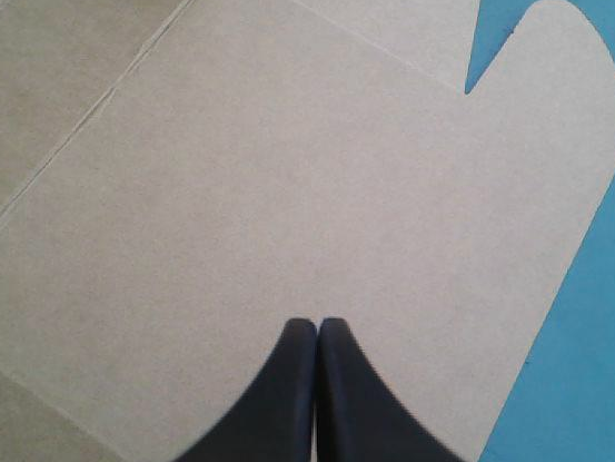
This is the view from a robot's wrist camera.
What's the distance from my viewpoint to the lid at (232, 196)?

31.8 centimetres

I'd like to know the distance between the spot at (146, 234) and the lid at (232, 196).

5.3 centimetres

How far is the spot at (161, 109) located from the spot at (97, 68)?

4.9 centimetres

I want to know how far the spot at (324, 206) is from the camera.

31.9 centimetres

